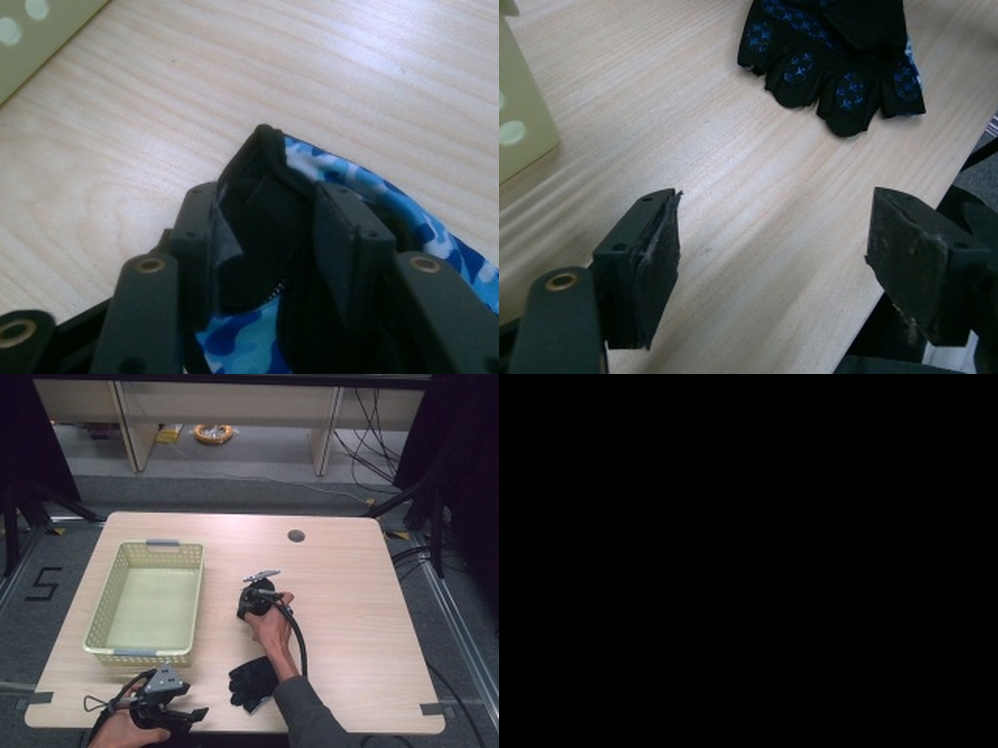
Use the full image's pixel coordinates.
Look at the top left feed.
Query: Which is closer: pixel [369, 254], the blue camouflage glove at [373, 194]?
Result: pixel [369, 254]
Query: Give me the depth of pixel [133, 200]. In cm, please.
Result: Close to 12 cm.
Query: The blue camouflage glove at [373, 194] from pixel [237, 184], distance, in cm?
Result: Around 4 cm, point to point.
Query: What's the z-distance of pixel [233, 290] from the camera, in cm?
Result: Roughly 9 cm from the viewpoint.
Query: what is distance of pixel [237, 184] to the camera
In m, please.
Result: The depth is 0.10 m.
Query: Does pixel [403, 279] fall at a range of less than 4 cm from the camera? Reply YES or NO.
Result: NO.
